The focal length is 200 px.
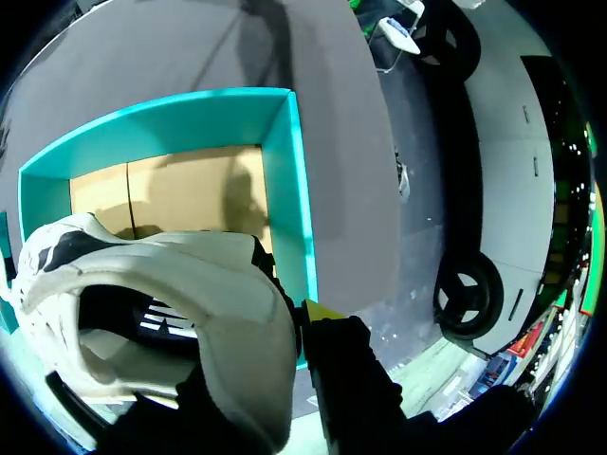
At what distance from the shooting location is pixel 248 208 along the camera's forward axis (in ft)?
0.936

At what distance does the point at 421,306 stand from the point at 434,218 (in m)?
0.989

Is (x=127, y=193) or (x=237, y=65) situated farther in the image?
(x=237, y=65)

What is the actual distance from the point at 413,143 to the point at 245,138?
170.5 centimetres

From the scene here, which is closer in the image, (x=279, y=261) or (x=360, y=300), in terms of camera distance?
(x=279, y=261)

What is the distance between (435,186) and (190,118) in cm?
206.7

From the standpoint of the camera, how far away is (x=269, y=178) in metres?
0.255

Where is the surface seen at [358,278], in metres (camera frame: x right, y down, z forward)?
(0.122, 0.103, 0.381)

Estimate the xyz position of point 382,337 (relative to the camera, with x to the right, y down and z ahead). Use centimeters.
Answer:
(85.5, 110.6, 165.1)

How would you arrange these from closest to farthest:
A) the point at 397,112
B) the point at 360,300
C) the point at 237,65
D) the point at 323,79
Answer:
1. the point at 237,65
2. the point at 323,79
3. the point at 360,300
4. the point at 397,112

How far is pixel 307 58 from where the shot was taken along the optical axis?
0.285 metres

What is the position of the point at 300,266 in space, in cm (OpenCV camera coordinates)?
(0.3, 4.0, 19.7)

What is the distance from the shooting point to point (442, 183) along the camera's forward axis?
163.4cm

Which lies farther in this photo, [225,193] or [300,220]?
[225,193]

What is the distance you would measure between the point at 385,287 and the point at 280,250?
29.6 centimetres

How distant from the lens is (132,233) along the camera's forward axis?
8.82 inches

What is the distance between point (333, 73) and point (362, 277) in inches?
16.46

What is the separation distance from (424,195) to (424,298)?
3.698 ft

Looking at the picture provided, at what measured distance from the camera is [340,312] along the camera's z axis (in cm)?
37.8

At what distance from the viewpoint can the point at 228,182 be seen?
0.270 metres

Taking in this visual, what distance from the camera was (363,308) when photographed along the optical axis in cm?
40.1

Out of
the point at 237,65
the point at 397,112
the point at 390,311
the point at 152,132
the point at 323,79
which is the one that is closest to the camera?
the point at 152,132

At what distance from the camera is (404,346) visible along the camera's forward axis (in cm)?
185.5
